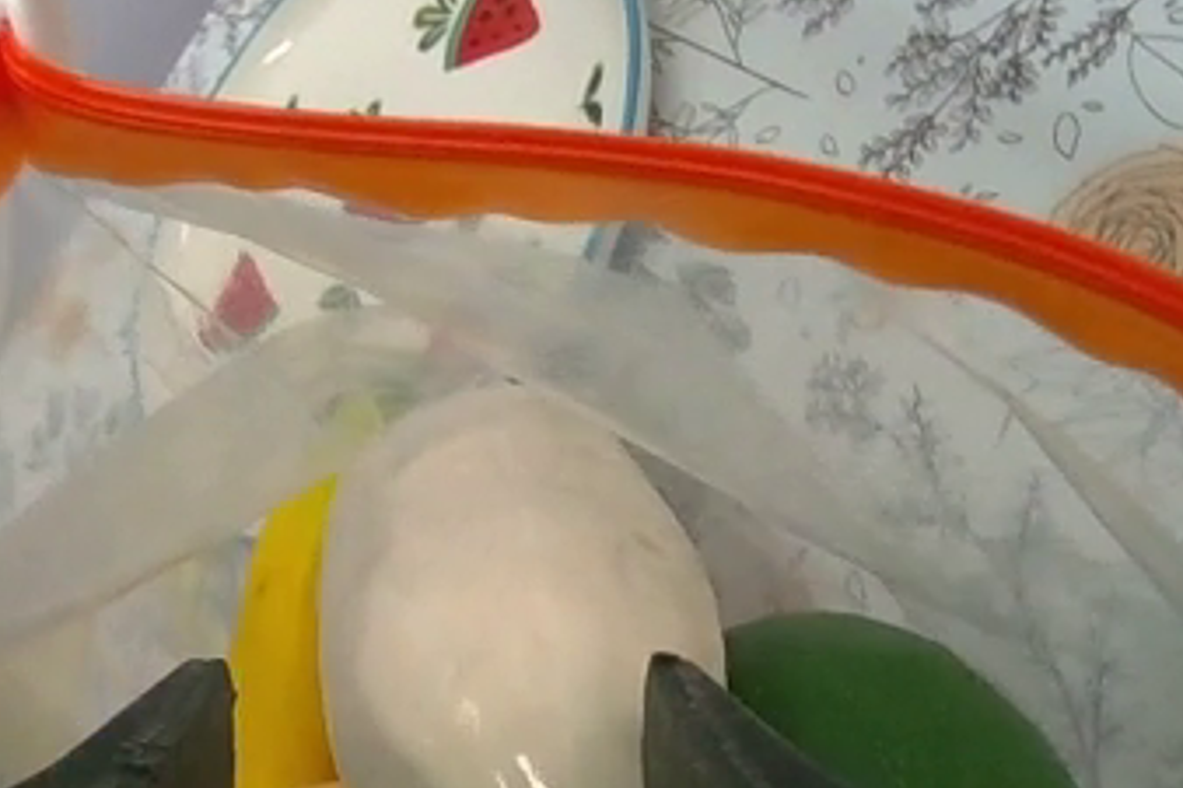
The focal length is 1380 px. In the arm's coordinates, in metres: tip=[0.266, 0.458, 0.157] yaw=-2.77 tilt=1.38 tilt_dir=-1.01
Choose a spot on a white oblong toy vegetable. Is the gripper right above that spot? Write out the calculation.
White oblong toy vegetable: at (512, 572)
Where the gripper would land: (555, 731)
Offset right in the image ≈ -0.007 m
Offset up in the image ≈ 0.022 m
Image right, in the arm's axes = (cos(yaw), sin(yaw)) = (cos(-2.77), sin(-2.77)) = (-0.932, -0.363)
Image up, in the arm's axes = (-sin(yaw), cos(yaw)) = (0.363, -0.932)
Move = offset right × image right + offset up × image up = -0.007 × (-0.932, -0.363) + 0.022 × (0.363, -0.932) = (0.015, -0.018) m
Goal = tip + move = (0.266, 0.458) + (0.015, -0.018) = (0.281, 0.440) m
Distance to move = √(0.015² + (-0.018)²) = 0.023 m
Lined up (within 0.02 m)? 0.023 ≥ 0.02, so no
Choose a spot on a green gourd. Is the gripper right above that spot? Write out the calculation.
Green gourd: at (855, 691)
Where the gripper would land: (555, 731)
Offset right in the image ≈ 0.013 m
Offset up in the image ≈ 0.013 m
Image right, in the arm's axes = (cos(yaw), sin(yaw)) = (cos(-2.77), sin(-2.77)) = (-0.932, -0.363)
Image up, in the arm's axes = (-sin(yaw), cos(yaw)) = (0.363, -0.932)
Move = offset right × image right + offset up × image up = 0.013 × (-0.932, -0.363) + 0.013 × (0.363, -0.932) = (-0.007, -0.017) m
Goal = tip + move = (0.266, 0.458) + (-0.007, -0.017) = (0.259, 0.441) m
Distance to move = √((-0.007)² + (-0.017)²) = 0.018 m
Lined up (within 0.02 m)? 0.018 < 0.02, so yes
